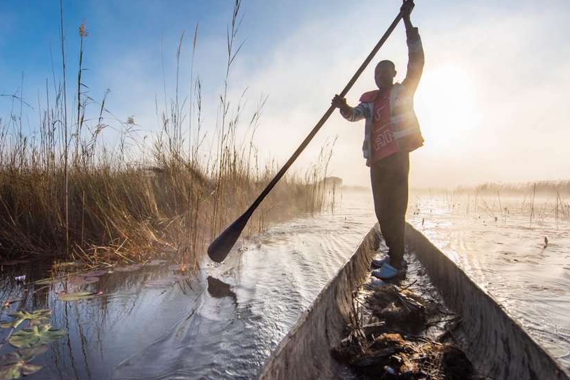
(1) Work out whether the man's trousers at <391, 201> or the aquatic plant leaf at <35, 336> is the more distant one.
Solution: The man's trousers
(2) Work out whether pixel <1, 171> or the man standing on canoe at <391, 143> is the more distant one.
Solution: Pixel <1, 171>
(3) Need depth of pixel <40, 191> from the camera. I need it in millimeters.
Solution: 3555 mm
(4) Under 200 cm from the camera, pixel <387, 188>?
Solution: No
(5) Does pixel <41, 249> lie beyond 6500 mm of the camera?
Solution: No
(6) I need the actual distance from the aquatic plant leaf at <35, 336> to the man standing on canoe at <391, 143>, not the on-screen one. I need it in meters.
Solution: 2.701 m
